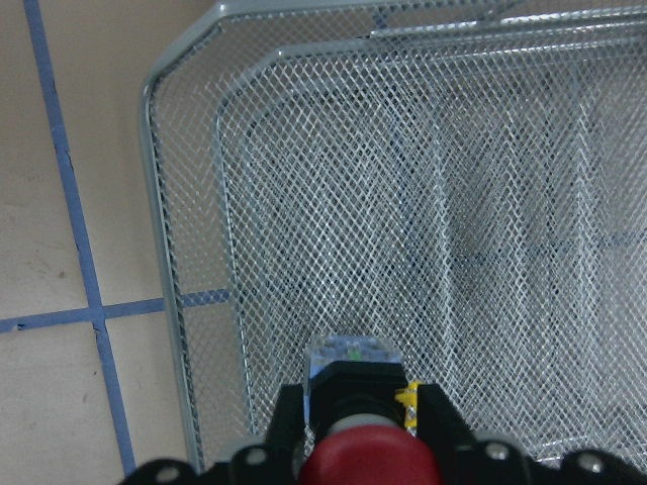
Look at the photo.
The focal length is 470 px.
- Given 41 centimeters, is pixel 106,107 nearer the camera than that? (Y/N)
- Y
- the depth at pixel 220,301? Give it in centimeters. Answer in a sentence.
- Seen from the camera, pixel 220,301 lies at a depth of 34.9 centimeters.
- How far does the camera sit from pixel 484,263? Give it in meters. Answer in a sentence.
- Pixel 484,263 is at a depth of 0.317 meters.
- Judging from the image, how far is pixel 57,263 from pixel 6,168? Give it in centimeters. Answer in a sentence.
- Pixel 57,263 and pixel 6,168 sit about 7.5 centimeters from each other.
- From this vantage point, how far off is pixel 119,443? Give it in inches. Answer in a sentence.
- From the viewpoint of this photo, pixel 119,443 is 14.2 inches away.
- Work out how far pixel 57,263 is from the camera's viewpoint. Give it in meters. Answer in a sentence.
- The distance from the camera to pixel 57,263 is 0.341 meters.
